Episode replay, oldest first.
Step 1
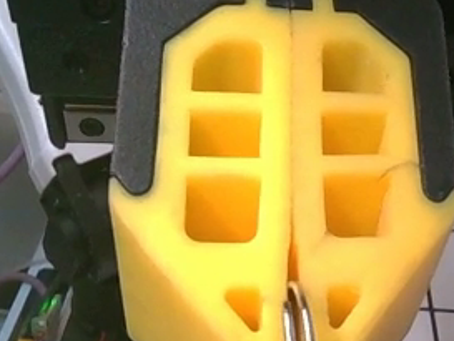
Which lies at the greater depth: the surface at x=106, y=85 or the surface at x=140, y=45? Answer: The surface at x=106, y=85.
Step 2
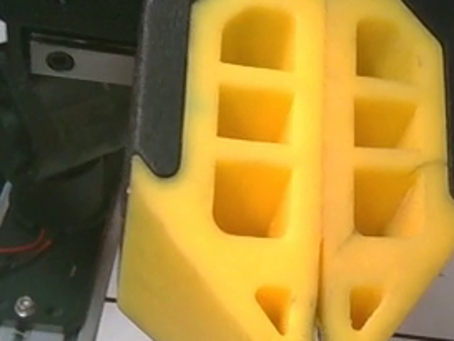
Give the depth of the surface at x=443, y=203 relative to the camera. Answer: 9.4 cm.
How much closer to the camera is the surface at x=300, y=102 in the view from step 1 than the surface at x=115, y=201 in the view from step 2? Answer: 39.1 cm.
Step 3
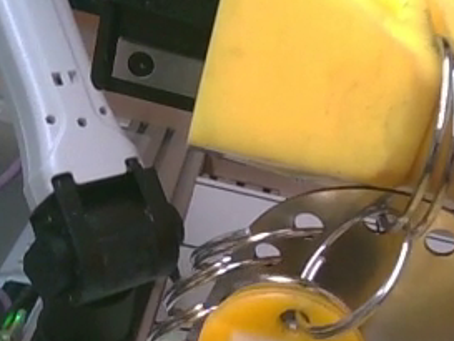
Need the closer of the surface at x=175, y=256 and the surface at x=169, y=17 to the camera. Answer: The surface at x=169, y=17.
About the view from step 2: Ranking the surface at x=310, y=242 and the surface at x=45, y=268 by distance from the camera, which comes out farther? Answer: The surface at x=45, y=268.
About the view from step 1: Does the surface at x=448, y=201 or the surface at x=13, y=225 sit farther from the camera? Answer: The surface at x=13, y=225.
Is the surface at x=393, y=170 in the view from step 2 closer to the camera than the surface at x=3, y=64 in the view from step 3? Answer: Yes.
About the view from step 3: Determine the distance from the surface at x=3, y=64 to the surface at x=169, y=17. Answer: 29.5 cm.
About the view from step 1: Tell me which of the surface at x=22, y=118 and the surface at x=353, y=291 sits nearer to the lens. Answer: The surface at x=353, y=291.
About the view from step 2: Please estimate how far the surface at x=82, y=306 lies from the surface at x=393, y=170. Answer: 37.8 cm.
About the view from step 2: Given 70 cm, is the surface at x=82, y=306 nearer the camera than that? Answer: Yes.
